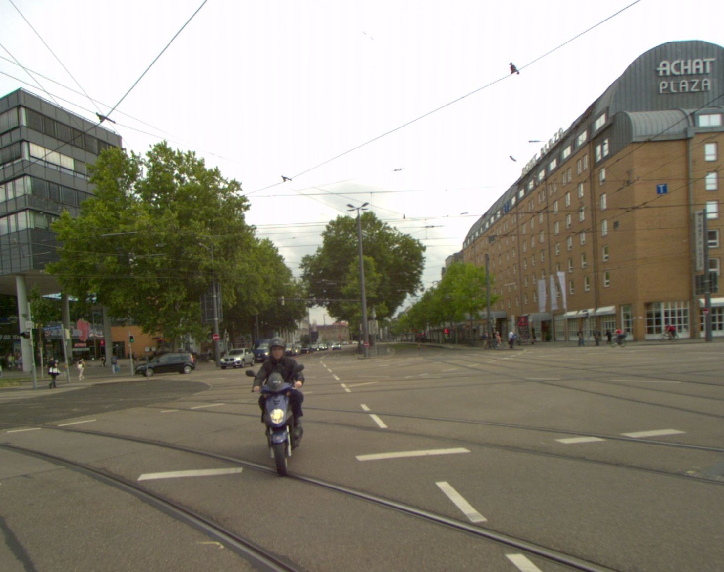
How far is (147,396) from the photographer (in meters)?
15.9

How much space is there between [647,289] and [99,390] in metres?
48.7

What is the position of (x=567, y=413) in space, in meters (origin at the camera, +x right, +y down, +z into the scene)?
(4.34, 2.79, 9.89)

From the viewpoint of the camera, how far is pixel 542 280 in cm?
6984

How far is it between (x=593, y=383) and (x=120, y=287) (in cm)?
3498

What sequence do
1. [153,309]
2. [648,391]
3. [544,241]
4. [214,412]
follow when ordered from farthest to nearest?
[544,241]
[153,309]
[648,391]
[214,412]

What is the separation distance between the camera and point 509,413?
9939 millimetres

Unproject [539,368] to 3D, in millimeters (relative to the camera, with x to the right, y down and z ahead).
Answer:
(8258, 4075, 22094)

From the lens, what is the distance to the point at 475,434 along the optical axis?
8.04 metres

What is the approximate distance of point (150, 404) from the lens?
44.1 feet

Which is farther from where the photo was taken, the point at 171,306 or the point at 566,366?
the point at 171,306

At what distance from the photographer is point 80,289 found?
35570mm

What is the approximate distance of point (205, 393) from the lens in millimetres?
15672

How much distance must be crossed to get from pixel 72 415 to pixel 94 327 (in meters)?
67.9

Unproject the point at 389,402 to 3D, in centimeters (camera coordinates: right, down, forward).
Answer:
(70, 335, 1253)

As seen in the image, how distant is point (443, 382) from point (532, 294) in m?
60.6

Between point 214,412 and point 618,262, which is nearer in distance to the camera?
point 214,412

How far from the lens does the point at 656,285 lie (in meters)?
47.5

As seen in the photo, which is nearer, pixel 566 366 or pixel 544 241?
pixel 566 366

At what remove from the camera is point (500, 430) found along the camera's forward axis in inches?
328

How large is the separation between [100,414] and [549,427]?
1142 centimetres

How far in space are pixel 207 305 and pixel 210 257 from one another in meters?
4.46

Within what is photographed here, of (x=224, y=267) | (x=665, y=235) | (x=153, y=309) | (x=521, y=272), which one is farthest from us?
(x=521, y=272)
